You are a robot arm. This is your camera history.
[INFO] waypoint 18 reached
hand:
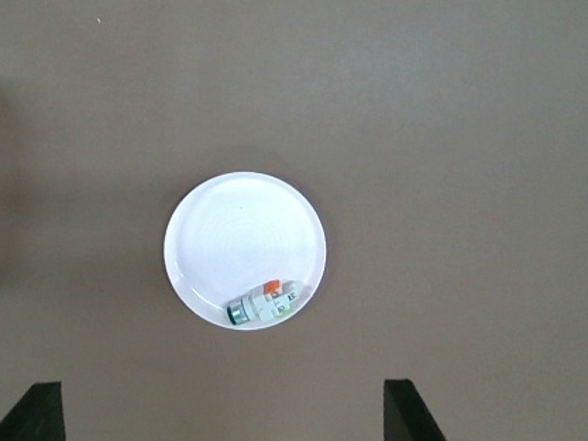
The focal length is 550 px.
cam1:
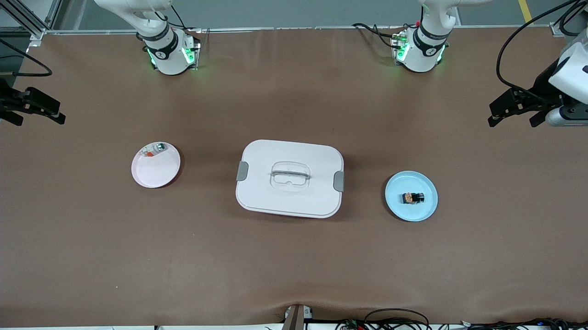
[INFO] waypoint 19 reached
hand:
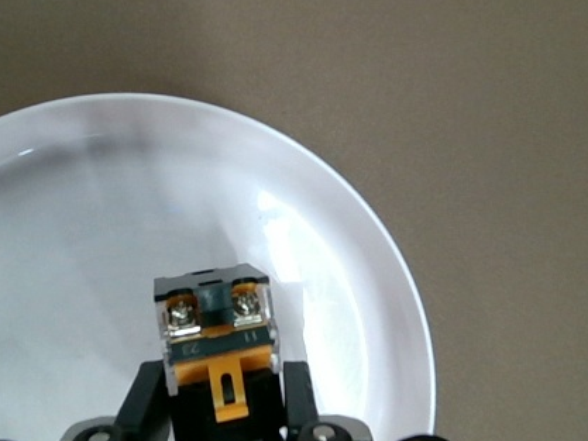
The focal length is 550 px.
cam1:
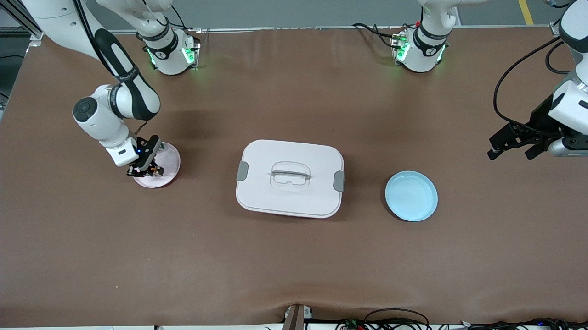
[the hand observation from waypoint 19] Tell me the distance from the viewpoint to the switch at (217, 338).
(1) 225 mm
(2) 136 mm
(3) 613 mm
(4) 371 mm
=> 2
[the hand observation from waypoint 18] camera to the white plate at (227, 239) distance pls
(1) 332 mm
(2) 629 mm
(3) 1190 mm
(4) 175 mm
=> 2
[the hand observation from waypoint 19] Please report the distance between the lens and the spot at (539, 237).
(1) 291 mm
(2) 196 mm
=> 2
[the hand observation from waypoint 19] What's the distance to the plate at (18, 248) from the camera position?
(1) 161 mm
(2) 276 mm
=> 1
